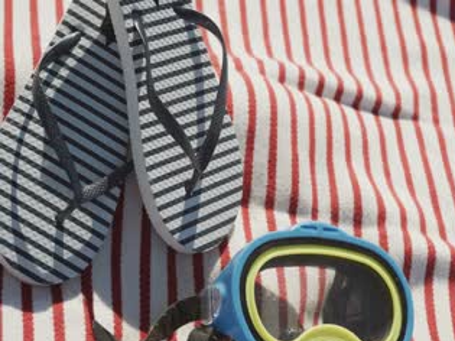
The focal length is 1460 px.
<question>how big is the mask lens at [322, 298] lengthwise</question>
<answer>0.12 meters</answer>
